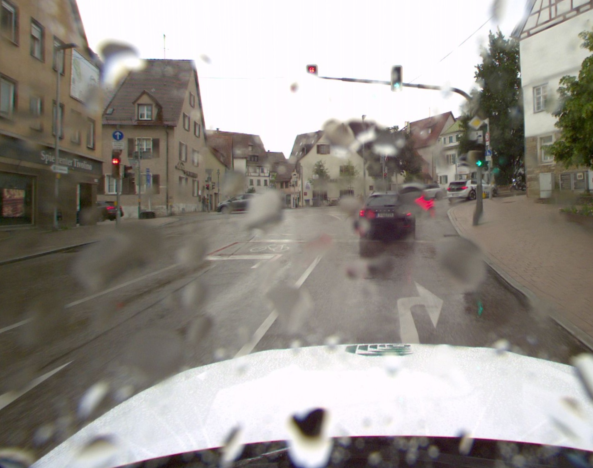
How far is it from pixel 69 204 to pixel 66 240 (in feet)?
26.6

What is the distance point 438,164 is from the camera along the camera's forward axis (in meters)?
63.6

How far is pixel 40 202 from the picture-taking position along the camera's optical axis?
64.5 ft

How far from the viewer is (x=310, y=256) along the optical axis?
9.64 m

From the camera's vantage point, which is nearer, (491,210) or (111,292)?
(111,292)

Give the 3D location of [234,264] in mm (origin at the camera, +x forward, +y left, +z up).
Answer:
(9108, 1216, -596)

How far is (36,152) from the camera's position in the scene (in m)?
18.7

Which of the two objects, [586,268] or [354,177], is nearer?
[586,268]

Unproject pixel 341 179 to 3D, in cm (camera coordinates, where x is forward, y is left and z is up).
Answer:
(5427, -647, 740)

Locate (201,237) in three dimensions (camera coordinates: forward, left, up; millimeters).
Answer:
(14911, 3111, -32)

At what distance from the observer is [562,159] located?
13031mm

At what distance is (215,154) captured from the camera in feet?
193

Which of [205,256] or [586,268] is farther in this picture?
[205,256]

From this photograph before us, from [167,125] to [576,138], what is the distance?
33276 mm

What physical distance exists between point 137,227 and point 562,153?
17.5 meters

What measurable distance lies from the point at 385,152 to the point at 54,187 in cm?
2458

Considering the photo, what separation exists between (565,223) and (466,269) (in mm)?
7551

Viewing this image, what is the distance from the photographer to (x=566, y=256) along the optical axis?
766cm

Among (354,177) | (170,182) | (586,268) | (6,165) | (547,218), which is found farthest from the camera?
(354,177)

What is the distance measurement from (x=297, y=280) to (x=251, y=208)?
25.4 metres

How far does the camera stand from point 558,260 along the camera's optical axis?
289 inches

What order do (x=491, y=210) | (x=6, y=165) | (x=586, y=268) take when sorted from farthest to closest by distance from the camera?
(x=491, y=210), (x=6, y=165), (x=586, y=268)

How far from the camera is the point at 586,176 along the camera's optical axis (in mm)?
18055
